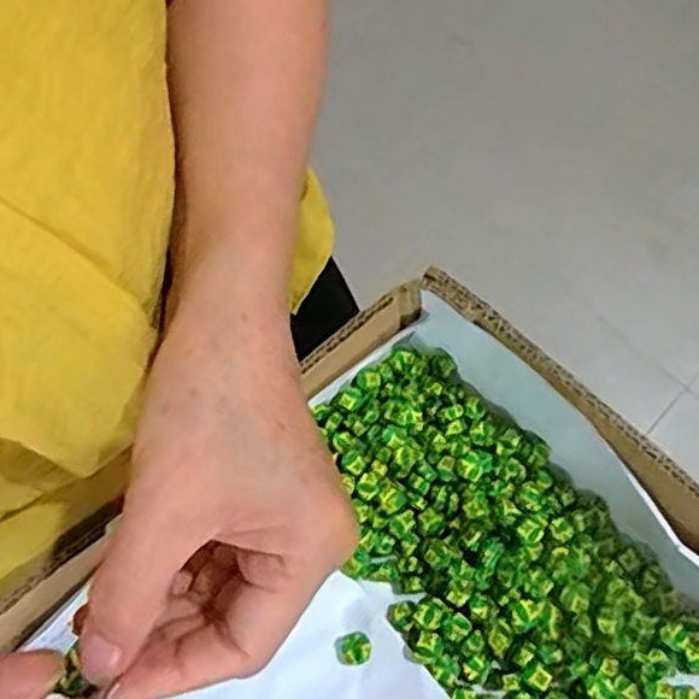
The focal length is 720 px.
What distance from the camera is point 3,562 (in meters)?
0.31

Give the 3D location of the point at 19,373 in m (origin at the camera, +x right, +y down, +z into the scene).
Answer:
(-0.090, 0.006, 0.198)

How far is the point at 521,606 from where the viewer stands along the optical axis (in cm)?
30.5

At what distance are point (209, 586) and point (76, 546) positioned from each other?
0.10m

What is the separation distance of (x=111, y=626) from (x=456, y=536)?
173 millimetres

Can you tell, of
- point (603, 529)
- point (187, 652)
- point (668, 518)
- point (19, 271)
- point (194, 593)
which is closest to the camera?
point (19, 271)

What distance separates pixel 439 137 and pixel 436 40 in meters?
0.12

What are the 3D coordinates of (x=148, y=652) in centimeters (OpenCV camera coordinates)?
(-5.8, 8.8, 21.4)

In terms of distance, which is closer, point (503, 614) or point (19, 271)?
point (19, 271)

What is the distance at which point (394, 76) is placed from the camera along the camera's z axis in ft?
3.02

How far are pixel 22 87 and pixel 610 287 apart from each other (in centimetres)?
81.9

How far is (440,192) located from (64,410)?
80.3 cm

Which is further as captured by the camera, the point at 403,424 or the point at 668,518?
the point at 403,424

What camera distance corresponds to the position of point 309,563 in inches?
7.98

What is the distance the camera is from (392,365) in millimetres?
366

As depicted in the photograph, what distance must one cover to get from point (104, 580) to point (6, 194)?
0.334 ft

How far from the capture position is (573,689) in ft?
0.99

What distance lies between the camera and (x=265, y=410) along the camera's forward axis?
0.21 metres

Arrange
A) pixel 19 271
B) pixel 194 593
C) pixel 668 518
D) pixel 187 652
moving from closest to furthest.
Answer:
pixel 19 271
pixel 187 652
pixel 194 593
pixel 668 518

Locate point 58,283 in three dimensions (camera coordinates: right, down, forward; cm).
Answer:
(-7.6, -1.7, 19.0)

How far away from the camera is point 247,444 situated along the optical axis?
20.2 centimetres

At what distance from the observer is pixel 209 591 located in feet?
0.79

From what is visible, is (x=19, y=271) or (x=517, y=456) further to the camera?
(x=517, y=456)
